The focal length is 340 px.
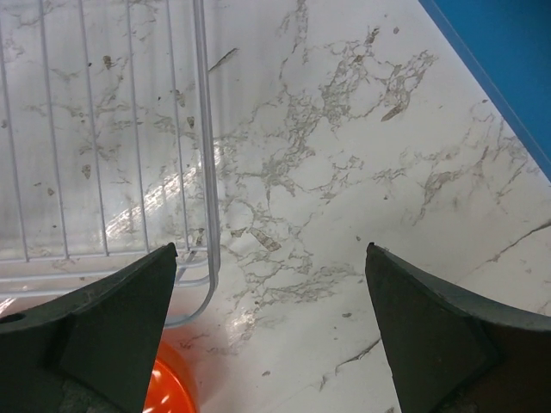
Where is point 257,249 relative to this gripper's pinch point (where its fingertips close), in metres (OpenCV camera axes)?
(-0.010, 0.011, 0.110)

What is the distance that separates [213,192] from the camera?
25.8 cm

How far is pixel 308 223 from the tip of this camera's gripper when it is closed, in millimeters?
112

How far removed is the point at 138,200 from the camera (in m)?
0.260

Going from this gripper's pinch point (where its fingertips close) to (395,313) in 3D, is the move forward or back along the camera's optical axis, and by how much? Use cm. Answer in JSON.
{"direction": "back", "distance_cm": 3.5}

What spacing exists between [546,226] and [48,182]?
1.261 feet

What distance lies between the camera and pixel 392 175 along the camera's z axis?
25.4cm

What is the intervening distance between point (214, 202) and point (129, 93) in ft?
0.350

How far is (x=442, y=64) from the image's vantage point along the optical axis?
25.0 centimetres

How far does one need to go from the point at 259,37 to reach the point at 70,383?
0.247 metres

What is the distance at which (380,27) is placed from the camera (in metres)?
0.250

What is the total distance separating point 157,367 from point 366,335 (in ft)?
0.502

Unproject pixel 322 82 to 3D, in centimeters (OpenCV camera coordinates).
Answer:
(3.7, -9.4, 25.3)

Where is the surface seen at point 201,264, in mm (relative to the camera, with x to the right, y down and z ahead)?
(-56, 44, 260)

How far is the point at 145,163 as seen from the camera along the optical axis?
25.9 cm

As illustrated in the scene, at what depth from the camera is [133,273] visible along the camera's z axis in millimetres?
109

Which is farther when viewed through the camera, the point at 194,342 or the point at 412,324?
the point at 194,342

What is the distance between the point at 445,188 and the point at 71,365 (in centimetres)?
25.5

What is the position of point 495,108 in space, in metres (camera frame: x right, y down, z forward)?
(0.166, -0.074, 0.250)

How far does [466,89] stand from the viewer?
25.0 cm

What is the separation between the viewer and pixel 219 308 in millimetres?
261

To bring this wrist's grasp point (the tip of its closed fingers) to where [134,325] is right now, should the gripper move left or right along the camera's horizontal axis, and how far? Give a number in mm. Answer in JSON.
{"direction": "left", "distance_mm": 42}

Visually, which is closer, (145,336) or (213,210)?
(145,336)

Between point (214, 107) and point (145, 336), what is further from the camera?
point (214, 107)

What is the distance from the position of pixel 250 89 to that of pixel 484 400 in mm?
234
